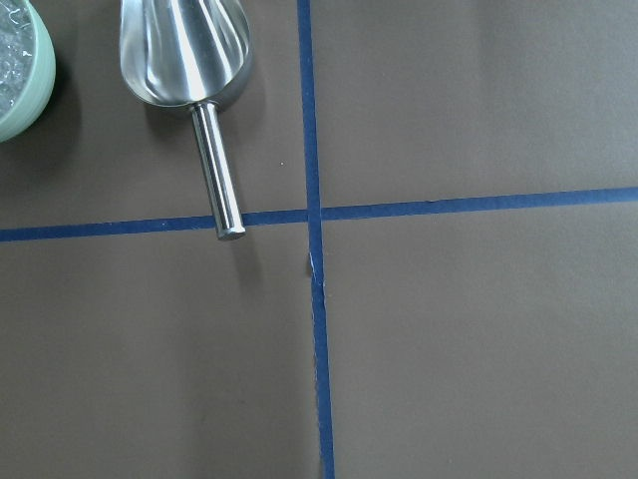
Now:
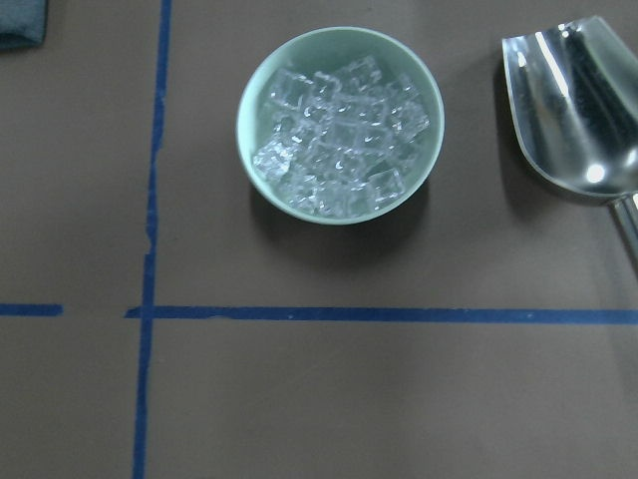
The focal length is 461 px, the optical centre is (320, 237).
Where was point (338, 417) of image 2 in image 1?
[3, 326]
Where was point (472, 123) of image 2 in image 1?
[117, 53]
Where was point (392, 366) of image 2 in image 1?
[48, 278]
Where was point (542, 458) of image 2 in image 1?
[173, 346]
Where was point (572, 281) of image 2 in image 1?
[200, 192]
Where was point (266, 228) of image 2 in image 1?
out of view
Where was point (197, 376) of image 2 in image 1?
out of view
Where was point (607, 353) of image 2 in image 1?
[227, 252]
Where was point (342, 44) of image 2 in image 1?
out of view
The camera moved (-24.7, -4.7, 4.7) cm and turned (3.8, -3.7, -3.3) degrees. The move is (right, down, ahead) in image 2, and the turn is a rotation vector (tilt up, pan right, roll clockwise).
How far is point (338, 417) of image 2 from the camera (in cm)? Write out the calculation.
Match in image 1: (3, 326)
Lens distortion: small
Corrected for the turn = (3, 326) rotated by (-3.8, 3.7, 3.3) degrees = (36, 337)
Shift in x = 36 − 338 = -302 px
Pixels from centre = 36 − 320 = -284 px
Depth = (focal length × move right − pixels from centre × move ahead) / shift = (461 × (-24.7) − (-284) × 4.7) / (-302) = (-11386.7 − (-1334.8)) / (-302) = -10051.9 / (-302) = 33.3 cm
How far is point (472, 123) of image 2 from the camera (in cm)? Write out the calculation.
Match in image 1: (117, 53)
Lens distortion: small
Corrected for the turn = (117, 53) rotated by (-3.8, 3.7, 3.3) degrees = (165, 82)
Shift in x = 165 − 472 = -307 px
Pixels from centre = 165 − 320 = -155 px
Depth = (focal length × move right − pixels from centre × move ahead) / shift = (461 × (-24.7) − (-155) × 4.7) / (-307) = (-11386.7 − (-728.5)) / (-307) = -10658.2 / (-307) = 34.7 cm
